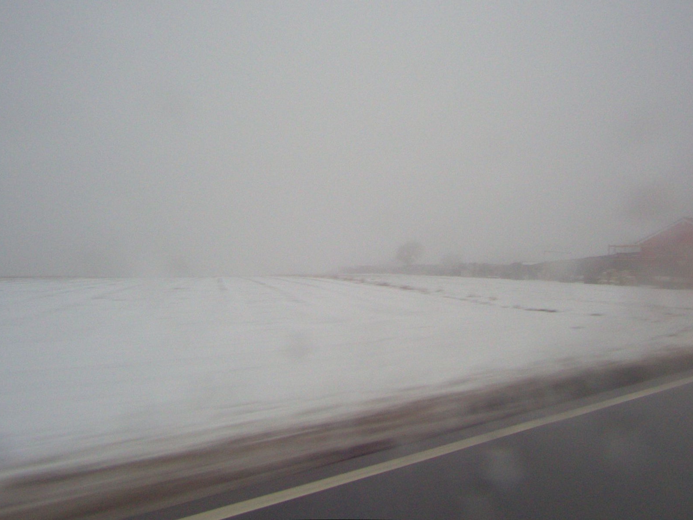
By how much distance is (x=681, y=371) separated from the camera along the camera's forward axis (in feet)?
19.7

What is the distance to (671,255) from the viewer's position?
4567cm

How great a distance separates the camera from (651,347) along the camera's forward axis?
715 centimetres

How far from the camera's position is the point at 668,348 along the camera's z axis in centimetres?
716

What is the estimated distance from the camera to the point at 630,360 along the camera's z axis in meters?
6.47

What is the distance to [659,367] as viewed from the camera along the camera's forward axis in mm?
6144

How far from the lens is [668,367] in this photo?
6.29 meters

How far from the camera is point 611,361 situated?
6.29 meters

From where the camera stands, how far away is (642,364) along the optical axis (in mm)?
6376
